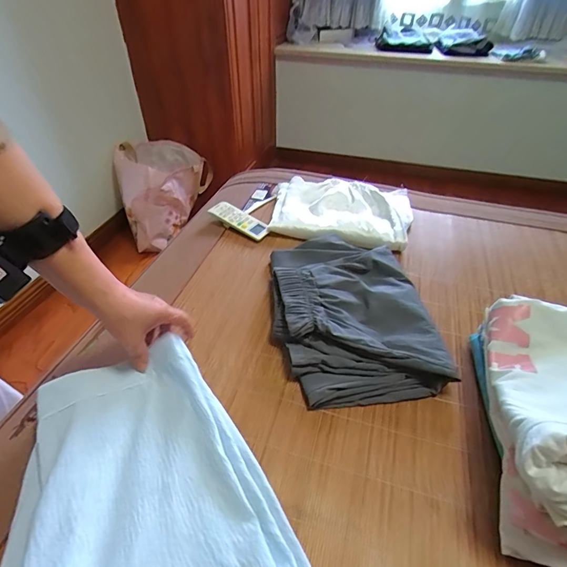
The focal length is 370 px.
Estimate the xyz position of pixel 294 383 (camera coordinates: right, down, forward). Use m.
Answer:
(0.015, 0.128, 0.476)

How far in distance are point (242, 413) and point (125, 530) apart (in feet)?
0.520

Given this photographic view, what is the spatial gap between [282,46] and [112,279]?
1942 millimetres

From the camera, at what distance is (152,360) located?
46.0 cm

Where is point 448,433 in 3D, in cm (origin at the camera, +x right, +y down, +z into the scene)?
(19.5, 17.7, 43.7)

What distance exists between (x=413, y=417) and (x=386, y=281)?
0.218 m

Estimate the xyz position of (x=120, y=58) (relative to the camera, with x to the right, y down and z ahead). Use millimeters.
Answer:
(-681, -943, 1549)

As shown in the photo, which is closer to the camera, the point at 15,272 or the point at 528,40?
the point at 15,272

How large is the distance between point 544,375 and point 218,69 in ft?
5.289

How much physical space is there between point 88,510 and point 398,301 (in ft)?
1.457

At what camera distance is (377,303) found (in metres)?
0.544

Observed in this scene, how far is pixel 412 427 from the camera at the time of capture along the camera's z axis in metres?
0.442

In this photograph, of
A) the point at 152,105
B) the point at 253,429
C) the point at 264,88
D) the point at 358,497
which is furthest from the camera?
the point at 264,88

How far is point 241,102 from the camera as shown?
1.693 meters

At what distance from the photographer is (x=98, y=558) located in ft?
1.054

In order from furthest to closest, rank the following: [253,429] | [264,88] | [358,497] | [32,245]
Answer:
[264,88], [253,429], [358,497], [32,245]

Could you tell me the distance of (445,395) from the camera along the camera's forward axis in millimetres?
470

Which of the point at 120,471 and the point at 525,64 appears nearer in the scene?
the point at 120,471

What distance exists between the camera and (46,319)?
50.89 inches

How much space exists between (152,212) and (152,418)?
1.247 meters

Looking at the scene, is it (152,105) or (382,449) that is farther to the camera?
(152,105)

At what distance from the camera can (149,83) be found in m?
1.611

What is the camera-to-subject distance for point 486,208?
2.717 ft
